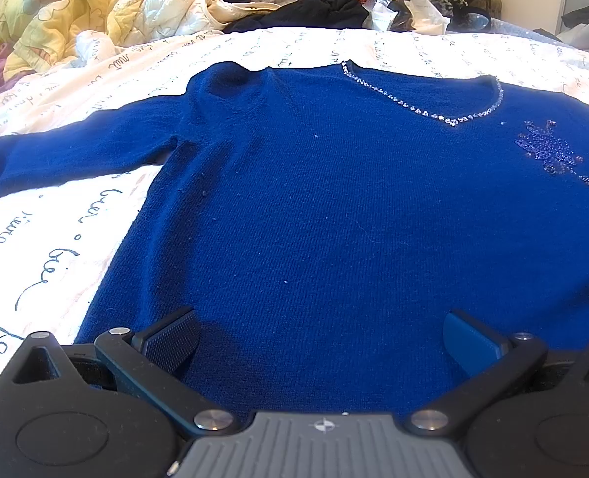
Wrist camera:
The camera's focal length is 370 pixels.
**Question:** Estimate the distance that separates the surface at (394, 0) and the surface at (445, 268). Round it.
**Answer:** Looks like 76 centimetres.

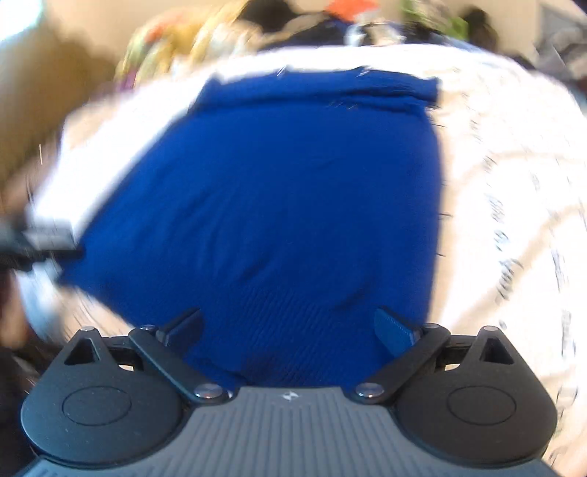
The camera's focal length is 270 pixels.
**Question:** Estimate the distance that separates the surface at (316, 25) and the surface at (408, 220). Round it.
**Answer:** Looks like 111 centimetres.

